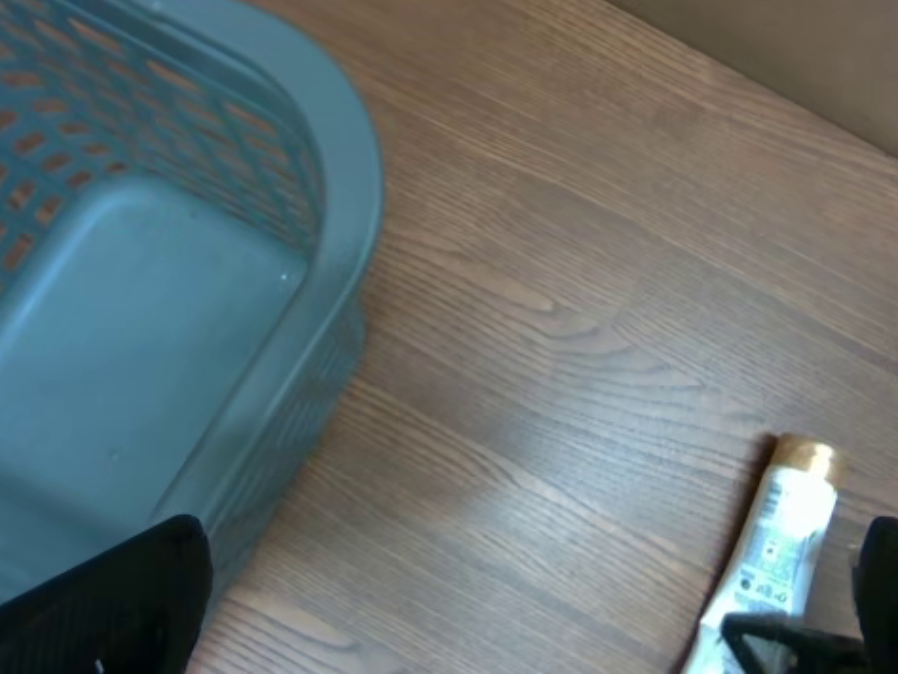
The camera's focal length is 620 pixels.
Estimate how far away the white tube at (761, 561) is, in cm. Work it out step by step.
Real span ~ 5.4 cm
Endpoints: (735, 550), (810, 583)
Span in the image = sqrt((810 - 735)**2 + (583 - 550)**2) = 82 px
Depth = focal length * real span / span in the image = 620 * 5.4 / 82 = 40.8 cm
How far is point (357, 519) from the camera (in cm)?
44.2
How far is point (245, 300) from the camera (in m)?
0.45
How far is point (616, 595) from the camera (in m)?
0.45
